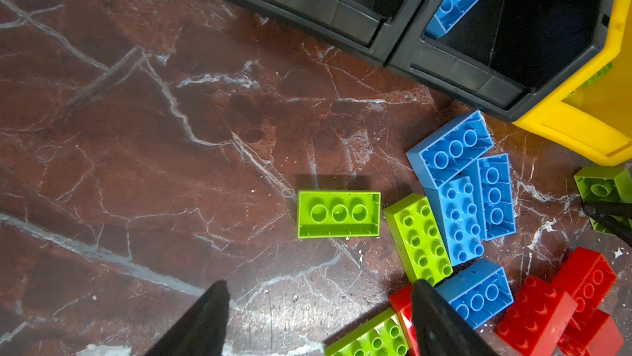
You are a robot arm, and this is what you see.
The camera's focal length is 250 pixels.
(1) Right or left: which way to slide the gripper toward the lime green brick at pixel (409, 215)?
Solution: right
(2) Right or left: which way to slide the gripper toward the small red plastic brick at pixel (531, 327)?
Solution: right
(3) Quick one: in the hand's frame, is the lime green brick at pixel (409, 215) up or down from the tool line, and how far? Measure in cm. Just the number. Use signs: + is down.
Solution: 3.6
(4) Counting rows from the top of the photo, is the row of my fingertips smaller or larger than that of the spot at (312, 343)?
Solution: smaller
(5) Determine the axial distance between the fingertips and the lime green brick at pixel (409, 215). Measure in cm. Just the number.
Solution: 8.6
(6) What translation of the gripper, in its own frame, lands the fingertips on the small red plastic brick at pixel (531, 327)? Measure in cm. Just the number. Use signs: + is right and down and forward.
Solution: (18.2, 13.3, 6.4)
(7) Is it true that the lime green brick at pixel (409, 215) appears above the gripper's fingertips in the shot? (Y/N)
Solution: Y
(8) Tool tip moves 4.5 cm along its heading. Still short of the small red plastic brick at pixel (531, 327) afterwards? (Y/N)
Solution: Y
